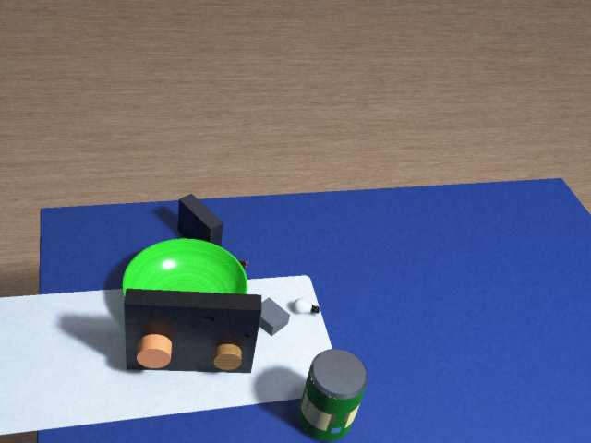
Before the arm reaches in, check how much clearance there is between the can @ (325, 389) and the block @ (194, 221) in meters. 0.29
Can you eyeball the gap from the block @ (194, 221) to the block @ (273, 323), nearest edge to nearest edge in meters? 0.13
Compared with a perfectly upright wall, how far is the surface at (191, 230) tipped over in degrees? 0
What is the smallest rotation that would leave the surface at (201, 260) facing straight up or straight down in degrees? 44
